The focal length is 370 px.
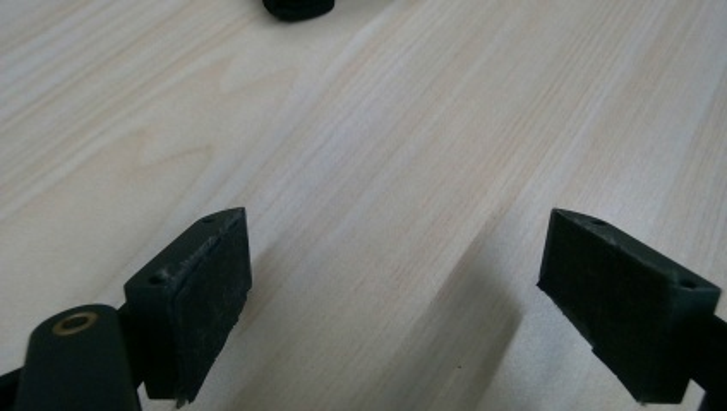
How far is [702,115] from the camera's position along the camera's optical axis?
142 millimetres

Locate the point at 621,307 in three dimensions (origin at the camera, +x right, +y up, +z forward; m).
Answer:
(0.049, -0.019, 0.070)

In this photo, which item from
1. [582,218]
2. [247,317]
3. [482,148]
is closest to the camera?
[582,218]

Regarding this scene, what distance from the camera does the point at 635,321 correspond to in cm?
6.7

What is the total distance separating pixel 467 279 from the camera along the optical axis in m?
0.114

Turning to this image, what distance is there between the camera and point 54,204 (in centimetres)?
11.3

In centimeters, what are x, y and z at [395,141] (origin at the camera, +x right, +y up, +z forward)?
(1.1, 2.2, 12.9)

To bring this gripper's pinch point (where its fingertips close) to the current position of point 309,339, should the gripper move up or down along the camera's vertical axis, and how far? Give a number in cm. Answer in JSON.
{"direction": "down", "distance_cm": 3.1}

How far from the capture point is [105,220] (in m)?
0.112

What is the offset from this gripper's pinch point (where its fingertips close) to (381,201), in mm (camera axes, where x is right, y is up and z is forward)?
(-4, 9, 8)

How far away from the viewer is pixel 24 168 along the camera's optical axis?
116mm

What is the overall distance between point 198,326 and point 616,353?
7.9cm

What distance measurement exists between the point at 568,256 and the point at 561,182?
53 mm

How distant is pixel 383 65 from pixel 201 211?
83 millimetres

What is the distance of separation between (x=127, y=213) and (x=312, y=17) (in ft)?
0.321

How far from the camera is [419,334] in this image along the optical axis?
0.108m

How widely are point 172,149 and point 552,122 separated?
0.440ft

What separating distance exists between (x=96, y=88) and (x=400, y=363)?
0.445 feet

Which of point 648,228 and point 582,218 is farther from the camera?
point 648,228

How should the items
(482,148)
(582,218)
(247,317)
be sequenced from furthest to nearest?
(482,148) > (247,317) > (582,218)

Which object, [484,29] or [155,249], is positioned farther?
[484,29]

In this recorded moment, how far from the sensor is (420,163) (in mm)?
127

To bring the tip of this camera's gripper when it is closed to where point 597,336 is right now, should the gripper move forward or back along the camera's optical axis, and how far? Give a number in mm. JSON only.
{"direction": "back", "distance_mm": 37}

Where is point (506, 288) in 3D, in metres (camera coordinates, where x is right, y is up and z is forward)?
(0.044, -0.025, 0.114)

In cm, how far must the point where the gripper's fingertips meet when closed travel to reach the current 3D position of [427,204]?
1.6

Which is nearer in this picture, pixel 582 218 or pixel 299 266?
pixel 582 218

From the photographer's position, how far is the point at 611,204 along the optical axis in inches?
4.98
